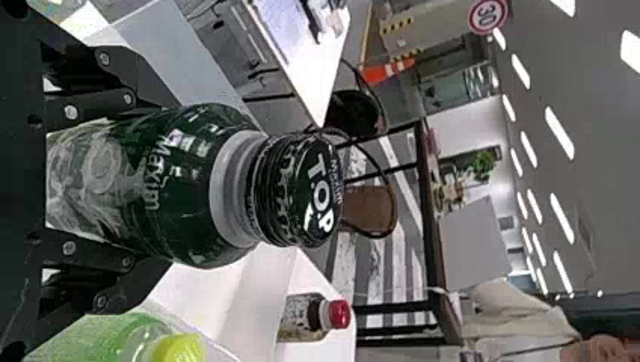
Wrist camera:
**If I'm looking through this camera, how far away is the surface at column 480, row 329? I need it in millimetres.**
1419 millimetres.

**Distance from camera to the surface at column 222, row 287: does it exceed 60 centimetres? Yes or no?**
No.

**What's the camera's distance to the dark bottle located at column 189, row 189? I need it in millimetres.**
98 millimetres.

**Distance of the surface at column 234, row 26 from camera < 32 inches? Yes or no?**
No.

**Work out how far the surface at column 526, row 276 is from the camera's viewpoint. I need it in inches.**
264.3 inches.

